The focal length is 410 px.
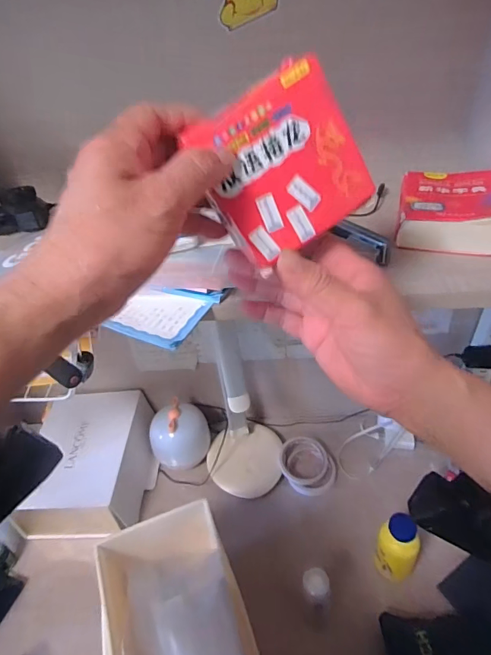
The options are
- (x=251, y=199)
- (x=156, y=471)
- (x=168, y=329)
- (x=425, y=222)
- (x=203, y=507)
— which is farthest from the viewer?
(x=156, y=471)

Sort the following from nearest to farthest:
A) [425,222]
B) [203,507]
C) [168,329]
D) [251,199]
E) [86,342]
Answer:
[251,199] < [168,329] < [425,222] < [86,342] < [203,507]

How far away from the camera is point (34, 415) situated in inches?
33.18

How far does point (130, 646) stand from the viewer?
52.3 centimetres

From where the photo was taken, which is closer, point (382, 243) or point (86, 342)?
point (382, 243)

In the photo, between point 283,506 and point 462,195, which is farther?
point 283,506

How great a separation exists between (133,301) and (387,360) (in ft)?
0.81

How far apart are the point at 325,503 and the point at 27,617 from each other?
0.51 meters

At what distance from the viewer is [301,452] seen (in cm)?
81.9

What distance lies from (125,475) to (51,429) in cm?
18.1

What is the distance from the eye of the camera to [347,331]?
0.794 ft

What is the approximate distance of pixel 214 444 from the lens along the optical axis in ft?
2.74

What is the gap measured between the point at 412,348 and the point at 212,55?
442 millimetres

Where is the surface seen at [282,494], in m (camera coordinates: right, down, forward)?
(0.067, 0.300, 0.765)

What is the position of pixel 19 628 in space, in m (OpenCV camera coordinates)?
(-0.348, 0.461, 0.666)

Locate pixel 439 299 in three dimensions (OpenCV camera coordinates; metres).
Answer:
(0.170, -0.025, 0.363)

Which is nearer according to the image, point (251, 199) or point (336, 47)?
point (251, 199)

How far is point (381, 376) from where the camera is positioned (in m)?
0.24

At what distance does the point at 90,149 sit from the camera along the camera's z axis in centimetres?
18.8

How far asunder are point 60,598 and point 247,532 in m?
0.32

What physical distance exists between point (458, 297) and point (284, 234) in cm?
20.5

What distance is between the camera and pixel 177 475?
0.81 meters

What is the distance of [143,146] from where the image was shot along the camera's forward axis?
20.3 cm
